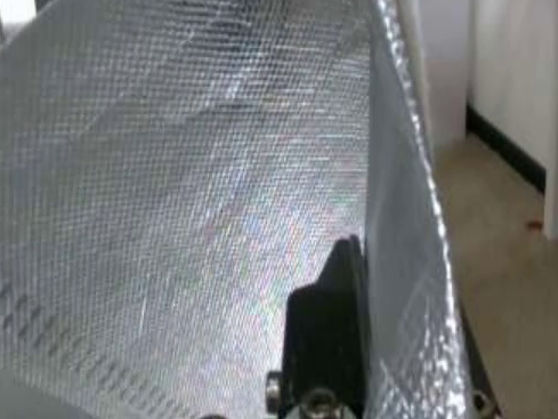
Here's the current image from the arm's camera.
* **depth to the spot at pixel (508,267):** 1.13 metres
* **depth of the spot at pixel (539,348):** 0.95 metres
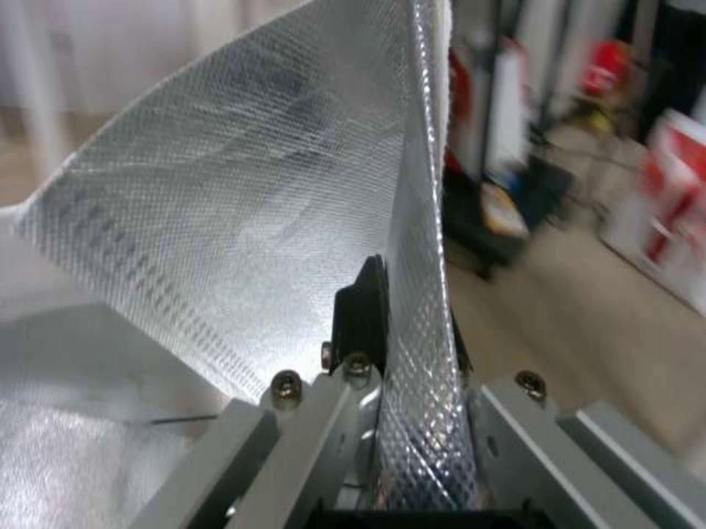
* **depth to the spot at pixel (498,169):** 0.99 metres
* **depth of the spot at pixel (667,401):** 0.71 metres
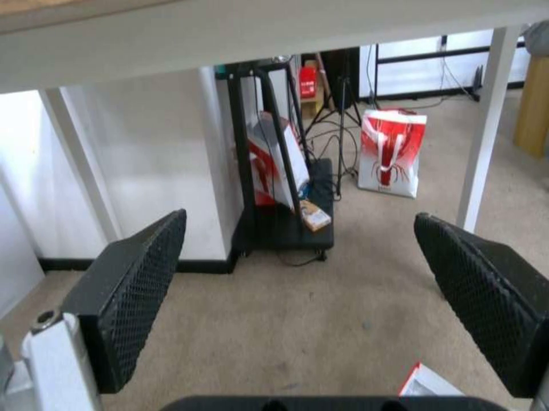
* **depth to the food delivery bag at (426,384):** 0.43 metres
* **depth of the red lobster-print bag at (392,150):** 1.31 metres
